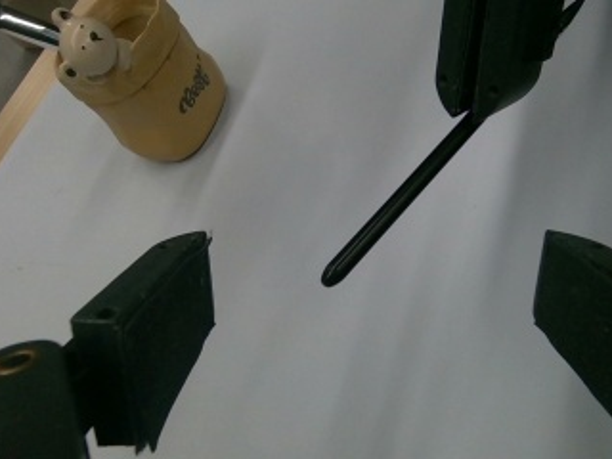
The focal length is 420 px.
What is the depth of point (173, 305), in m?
0.08
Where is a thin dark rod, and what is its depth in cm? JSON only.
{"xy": [343, 262], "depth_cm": 11.2}
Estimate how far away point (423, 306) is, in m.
0.20
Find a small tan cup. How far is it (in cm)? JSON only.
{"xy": [157, 100], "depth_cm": 24.5}
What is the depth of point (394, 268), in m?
0.21
